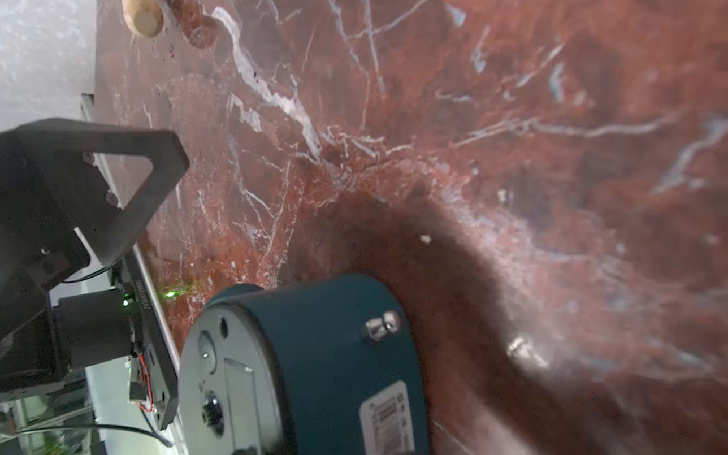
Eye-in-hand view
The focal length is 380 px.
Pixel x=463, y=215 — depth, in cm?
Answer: 10.9 cm
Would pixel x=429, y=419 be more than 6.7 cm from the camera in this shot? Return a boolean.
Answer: true
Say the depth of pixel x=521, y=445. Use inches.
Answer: 4.0 in
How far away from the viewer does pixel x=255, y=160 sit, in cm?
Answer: 18.3 cm
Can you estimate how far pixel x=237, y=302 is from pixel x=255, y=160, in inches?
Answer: 3.9 in
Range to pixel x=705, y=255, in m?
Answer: 0.077 m
